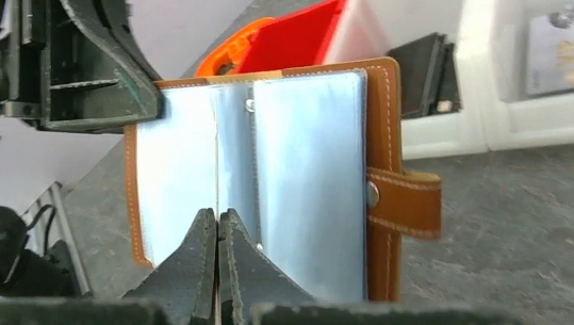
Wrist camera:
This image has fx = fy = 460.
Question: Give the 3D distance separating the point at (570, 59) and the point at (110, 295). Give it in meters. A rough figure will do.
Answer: 0.47

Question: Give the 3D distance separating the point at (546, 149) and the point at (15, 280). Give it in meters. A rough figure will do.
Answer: 0.52

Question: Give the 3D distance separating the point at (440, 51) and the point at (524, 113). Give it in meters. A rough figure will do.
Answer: 0.15

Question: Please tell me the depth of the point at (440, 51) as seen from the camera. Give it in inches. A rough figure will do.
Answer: 17

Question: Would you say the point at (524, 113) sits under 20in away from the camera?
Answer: Yes.

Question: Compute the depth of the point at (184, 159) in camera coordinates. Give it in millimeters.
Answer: 227

